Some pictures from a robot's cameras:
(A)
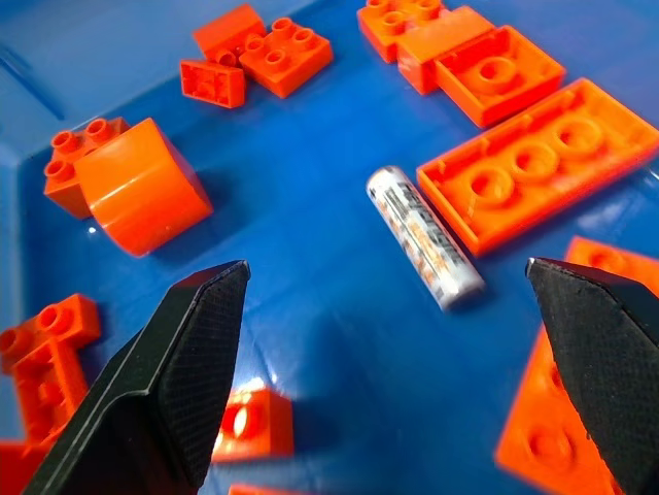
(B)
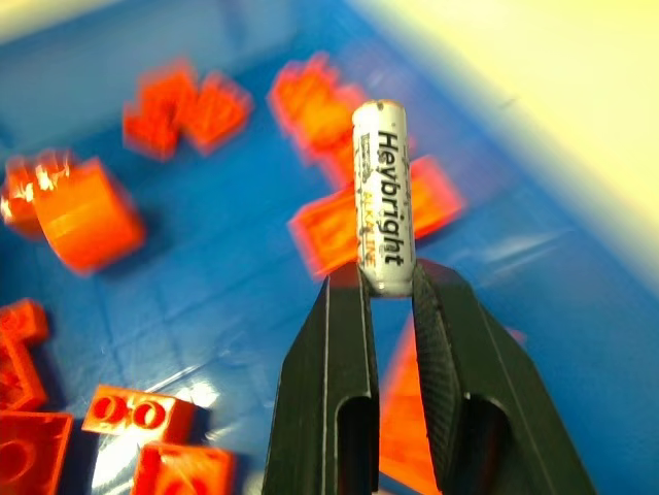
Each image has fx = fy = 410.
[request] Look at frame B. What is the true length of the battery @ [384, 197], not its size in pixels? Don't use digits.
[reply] Five centimetres
